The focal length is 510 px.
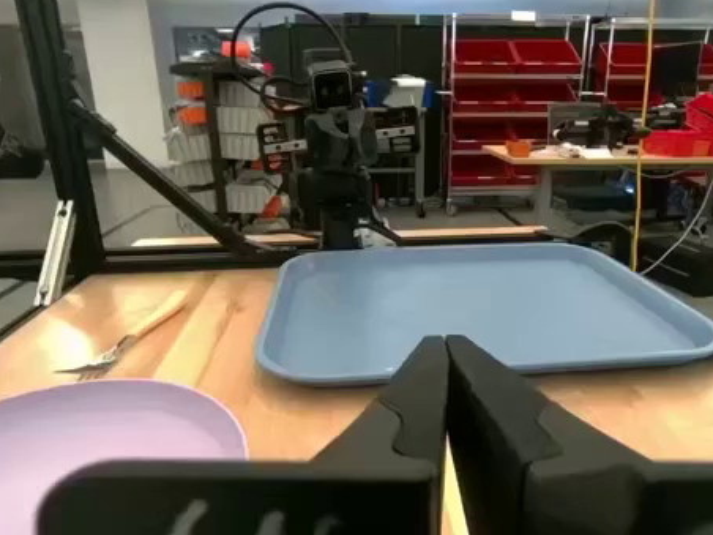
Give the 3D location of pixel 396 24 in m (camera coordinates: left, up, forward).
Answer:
(-0.320, 1.900, 3.933)

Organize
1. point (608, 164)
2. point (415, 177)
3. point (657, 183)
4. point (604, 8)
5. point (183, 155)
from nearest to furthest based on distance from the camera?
point (608, 164), point (183, 155), point (657, 183), point (415, 177), point (604, 8)

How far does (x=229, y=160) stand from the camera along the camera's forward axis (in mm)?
2786

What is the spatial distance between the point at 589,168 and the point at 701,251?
0.76 m

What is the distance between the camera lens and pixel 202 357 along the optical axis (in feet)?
1.61

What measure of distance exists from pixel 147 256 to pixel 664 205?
353.9cm

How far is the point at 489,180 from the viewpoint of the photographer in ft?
13.45

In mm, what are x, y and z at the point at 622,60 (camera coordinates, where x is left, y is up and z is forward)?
(-2095, 1629, 3823)

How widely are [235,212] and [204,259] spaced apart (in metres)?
2.18

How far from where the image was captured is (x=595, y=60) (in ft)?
13.07

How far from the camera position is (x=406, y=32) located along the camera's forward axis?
393.9 cm

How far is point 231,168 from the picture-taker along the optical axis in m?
2.82

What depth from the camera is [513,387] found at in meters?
0.08

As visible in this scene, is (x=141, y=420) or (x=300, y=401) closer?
(x=141, y=420)

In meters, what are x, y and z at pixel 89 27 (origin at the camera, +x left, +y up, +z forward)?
(2.439, 2.197, 4.772)

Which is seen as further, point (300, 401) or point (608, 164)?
point (608, 164)

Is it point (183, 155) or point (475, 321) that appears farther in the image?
point (183, 155)

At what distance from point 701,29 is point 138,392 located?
5529mm

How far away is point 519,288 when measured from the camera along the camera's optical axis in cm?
61.5

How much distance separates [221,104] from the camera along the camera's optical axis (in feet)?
8.59

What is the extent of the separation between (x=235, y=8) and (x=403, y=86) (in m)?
1.92

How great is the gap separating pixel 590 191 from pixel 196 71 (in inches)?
93.52

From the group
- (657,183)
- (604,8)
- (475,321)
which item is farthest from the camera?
(604,8)
